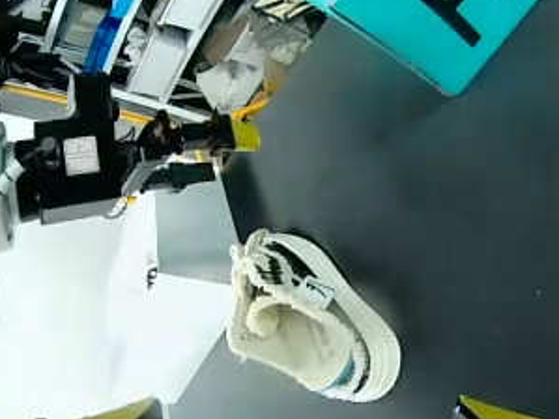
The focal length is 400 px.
the spot at pixel [148, 305] rearward offset from the spot at pixel [490, 176]	23 cm
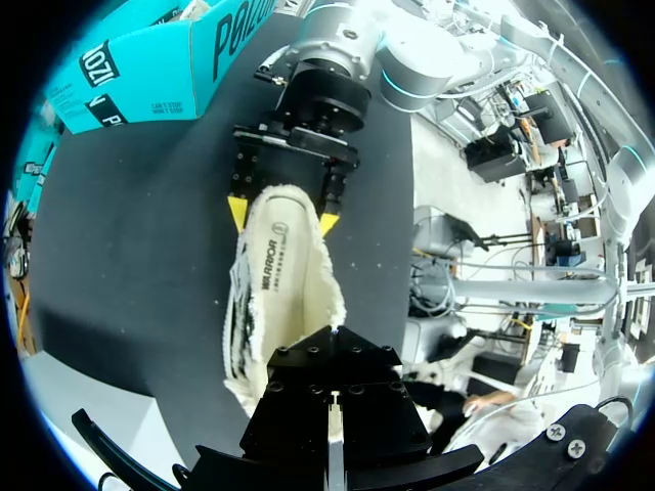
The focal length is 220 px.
the spot at pixel [470, 106] rearward offset from the spot at pixel [201, 124]	104 cm
